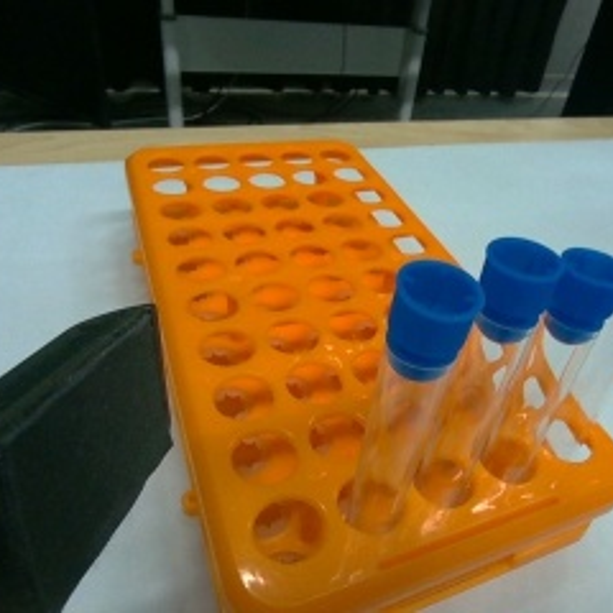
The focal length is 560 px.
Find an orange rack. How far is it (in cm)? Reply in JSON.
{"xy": [279, 233], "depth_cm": 24.0}
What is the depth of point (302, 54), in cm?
170.6
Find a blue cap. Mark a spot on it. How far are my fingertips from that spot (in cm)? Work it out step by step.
Where the fingertips would meet: at (428, 343), depth ≈ 11.4 cm
Blue cap: at (438, 292), depth ≈ 10.4 cm
Ahead = object depth − fingertip depth = 10.4 − 11.4 = -1.0 cm
Right of the fingertips ≈ 0.1 cm
Down from the fingertips ≈ -1.0 cm
Distance = √(ahead² + right² + down²) = √((-1.0)² + 0.1² + (-1.0)²) = 1.4 cm
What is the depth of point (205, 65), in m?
1.607
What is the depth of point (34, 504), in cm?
5.9
